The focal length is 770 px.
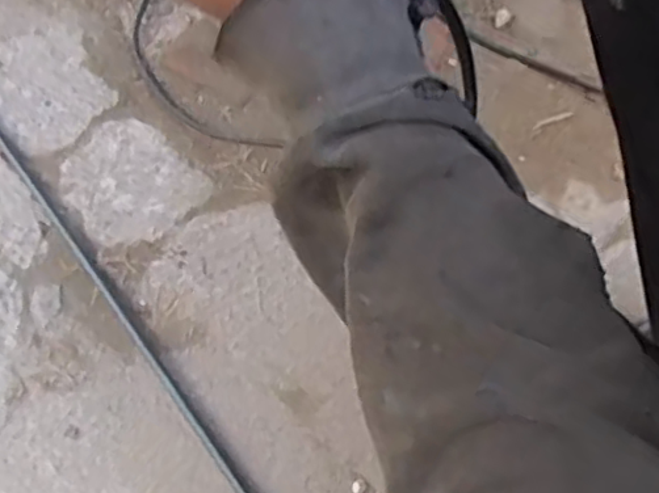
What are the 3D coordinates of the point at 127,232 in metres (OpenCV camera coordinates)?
(-0.169, -0.012, 0.641)

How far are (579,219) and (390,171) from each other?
0.449 m

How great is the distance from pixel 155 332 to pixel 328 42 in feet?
1.364

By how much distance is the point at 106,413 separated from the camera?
587 millimetres

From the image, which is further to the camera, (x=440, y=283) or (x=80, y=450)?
(x=80, y=450)

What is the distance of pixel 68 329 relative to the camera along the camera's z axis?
615 millimetres

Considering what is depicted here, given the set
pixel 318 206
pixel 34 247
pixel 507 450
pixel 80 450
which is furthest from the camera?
pixel 34 247

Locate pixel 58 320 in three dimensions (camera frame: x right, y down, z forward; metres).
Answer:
(-0.221, 0.060, 0.618)

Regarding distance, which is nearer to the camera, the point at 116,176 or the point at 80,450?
the point at 80,450

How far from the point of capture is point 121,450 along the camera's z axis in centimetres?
57.5

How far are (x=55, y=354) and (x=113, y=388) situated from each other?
0.185 feet

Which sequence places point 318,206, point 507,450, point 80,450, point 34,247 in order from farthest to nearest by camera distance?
point 34,247
point 80,450
point 318,206
point 507,450

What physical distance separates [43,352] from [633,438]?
49.9 centimetres

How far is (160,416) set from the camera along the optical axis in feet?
1.914

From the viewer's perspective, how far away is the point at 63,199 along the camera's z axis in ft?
2.150

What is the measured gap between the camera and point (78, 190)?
2.158ft

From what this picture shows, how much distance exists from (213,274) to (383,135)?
16.18 inches

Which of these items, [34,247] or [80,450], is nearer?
[80,450]

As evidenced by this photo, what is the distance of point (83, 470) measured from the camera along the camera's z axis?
571mm

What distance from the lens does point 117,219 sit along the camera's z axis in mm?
646

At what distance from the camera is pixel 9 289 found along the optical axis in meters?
0.625

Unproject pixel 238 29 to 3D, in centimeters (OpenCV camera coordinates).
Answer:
(-3.0, -7.1, 25.3)

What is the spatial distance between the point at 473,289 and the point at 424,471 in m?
0.062
